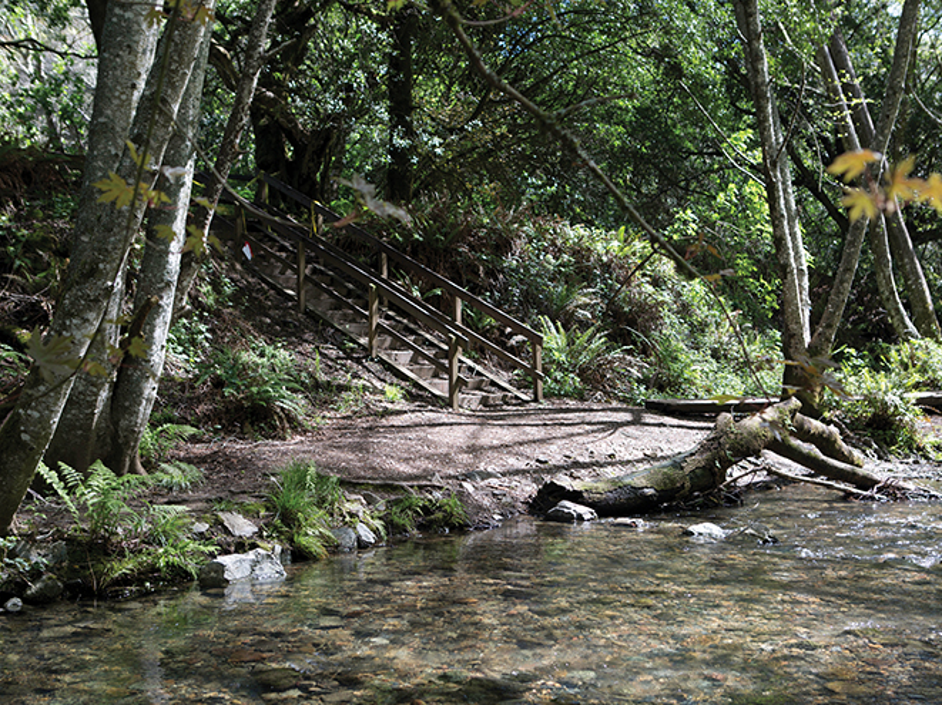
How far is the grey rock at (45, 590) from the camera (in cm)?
459.4
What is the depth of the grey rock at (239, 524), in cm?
568.9
